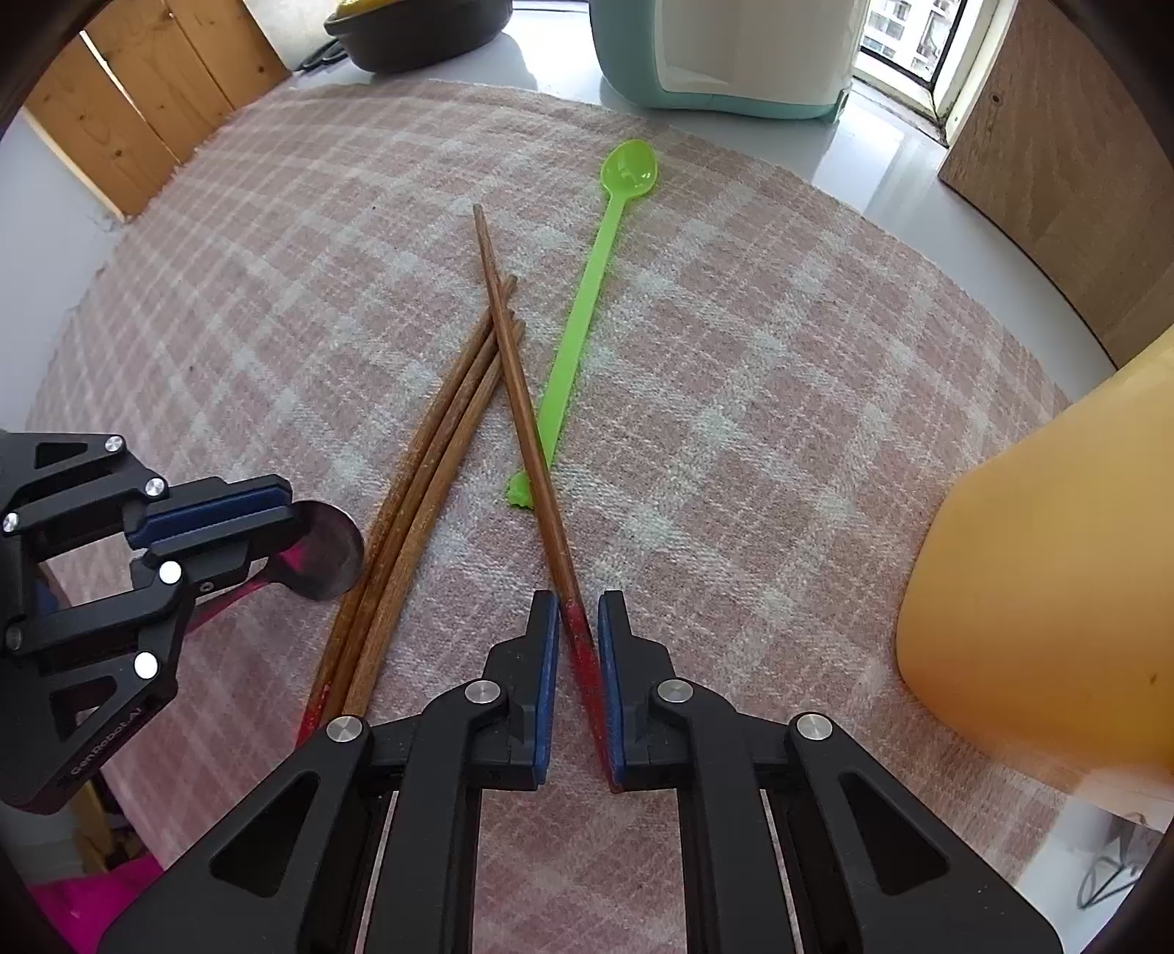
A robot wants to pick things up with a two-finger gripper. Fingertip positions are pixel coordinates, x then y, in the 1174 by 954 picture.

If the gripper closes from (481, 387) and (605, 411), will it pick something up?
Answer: No

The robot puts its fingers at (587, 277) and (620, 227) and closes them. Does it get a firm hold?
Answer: No

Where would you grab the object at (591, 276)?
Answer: [[567, 245], [642, 258]]

